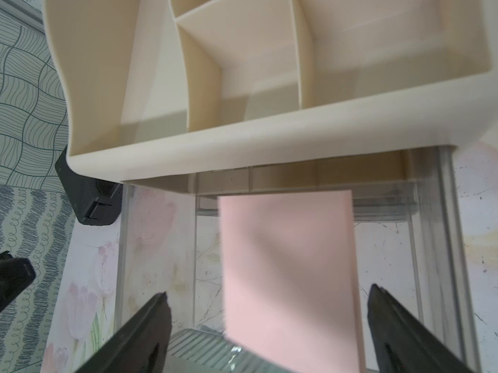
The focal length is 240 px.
If the gripper were to line up with the pulled-out drawer at 447,241, would it shift left or right?
Answer: right
As viewed from the wrist camera, by how much is the pulled-out drawer at 447,241 above or below the gripper's line (millimetres)? Number only. Use signs: + is up.
Answer: 28
